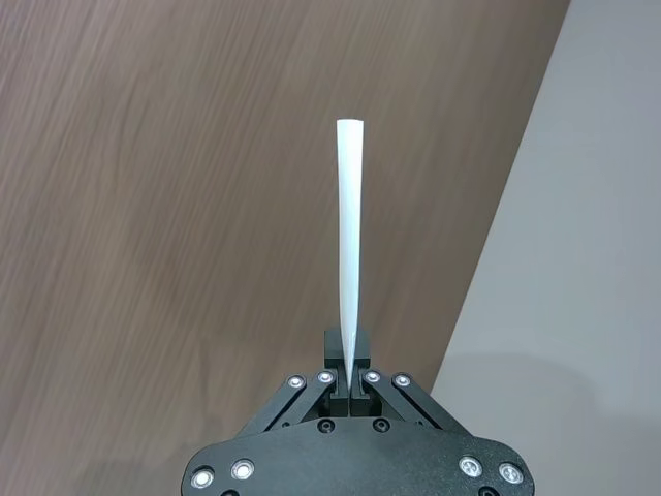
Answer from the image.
what depth is the surface at x=382, y=262 at
(Unit: mm)
529
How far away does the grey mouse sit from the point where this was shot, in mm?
grey mouse not visible
I'd like to know which is nearer the camera: the surface at x=463, y=148 or the straw.
straw
